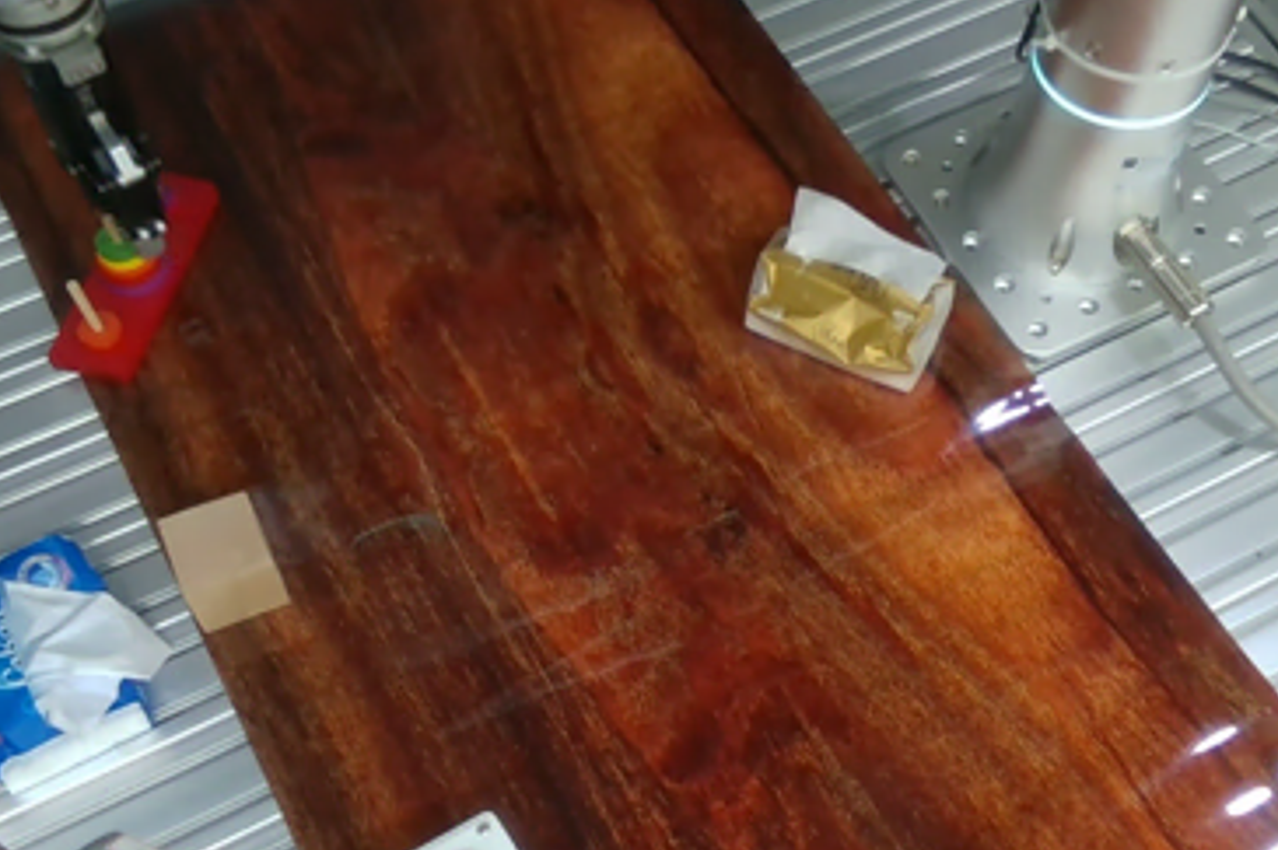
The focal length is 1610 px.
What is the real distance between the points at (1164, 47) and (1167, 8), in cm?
3.3
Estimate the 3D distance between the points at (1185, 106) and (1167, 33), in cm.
9.0
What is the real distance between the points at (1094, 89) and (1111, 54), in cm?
3.4
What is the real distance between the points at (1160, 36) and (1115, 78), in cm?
4.5
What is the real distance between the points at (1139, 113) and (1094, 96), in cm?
3.4
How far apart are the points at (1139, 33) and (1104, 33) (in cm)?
2.2
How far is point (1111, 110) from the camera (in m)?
1.073
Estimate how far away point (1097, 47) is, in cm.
103.5
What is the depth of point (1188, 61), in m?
1.039
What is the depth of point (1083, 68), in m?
1.055
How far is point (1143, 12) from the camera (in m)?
0.996
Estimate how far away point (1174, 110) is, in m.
1.086
